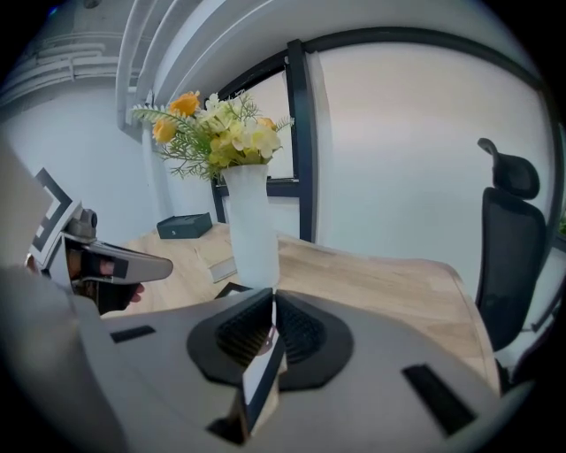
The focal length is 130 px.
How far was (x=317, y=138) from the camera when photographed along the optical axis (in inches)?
24.15

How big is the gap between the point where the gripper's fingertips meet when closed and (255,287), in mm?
156

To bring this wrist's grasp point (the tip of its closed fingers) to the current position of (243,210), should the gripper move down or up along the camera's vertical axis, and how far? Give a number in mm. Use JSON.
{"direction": "up", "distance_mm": 78}

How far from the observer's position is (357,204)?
24.10 inches

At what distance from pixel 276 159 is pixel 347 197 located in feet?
1.788

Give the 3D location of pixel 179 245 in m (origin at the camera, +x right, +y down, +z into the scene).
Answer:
(-0.395, 0.078, 0.465)

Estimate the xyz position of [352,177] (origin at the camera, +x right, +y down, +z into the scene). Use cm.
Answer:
(37.3, -24.2, 58.7)

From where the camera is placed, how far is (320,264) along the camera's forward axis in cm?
32.2

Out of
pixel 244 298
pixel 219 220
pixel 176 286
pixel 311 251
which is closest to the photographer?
pixel 244 298

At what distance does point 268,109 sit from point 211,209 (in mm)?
962

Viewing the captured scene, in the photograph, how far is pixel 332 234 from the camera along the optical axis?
738 millimetres

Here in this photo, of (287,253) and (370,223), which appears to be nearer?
(287,253)

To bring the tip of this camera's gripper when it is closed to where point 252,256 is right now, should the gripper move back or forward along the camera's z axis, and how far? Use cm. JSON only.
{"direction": "forward", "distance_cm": 11.5}

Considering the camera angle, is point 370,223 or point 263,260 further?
point 370,223

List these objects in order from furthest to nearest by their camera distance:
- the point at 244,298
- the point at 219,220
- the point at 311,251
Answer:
the point at 219,220 → the point at 311,251 → the point at 244,298

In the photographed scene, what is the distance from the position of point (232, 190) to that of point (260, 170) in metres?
0.053

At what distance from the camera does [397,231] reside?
0.528 m

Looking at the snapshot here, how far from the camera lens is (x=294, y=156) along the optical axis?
65.5 cm

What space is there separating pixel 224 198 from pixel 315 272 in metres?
1.156

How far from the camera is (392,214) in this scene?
1.725ft

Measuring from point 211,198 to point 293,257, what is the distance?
1.110 metres

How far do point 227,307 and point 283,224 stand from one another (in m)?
0.848

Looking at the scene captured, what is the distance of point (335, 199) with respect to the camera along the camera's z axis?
0.671 meters

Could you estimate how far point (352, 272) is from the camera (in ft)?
0.906

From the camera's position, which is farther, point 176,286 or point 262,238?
point 176,286

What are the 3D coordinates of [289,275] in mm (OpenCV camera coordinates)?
(29, 113, 293)

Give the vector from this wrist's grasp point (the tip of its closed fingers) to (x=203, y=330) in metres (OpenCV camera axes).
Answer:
(-0.027, -0.004, -0.058)
